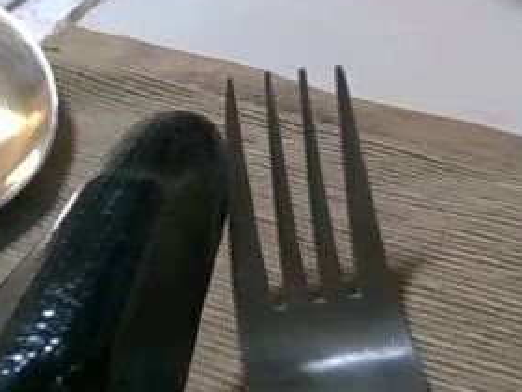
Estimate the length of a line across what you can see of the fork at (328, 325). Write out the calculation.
True size ≈ 2.6 cm
Opposite edges: (240, 350), (402, 306)
Size in pixels = √((402 − 240)² + (350 − 306)²) = 168 px
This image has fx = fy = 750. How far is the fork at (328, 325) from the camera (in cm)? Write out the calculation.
Depth = focal length × true size ÷ size in pixels = 750 × 2.6 ÷ 168 = 11.6 cm
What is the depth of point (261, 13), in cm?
19.3
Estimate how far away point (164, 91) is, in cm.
16.0
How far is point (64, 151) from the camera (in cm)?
14.3
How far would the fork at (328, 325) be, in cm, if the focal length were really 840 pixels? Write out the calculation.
Depth = focal length × true size ÷ size in pixels = 840 × 2.6 ÷ 168 = 13.0 cm
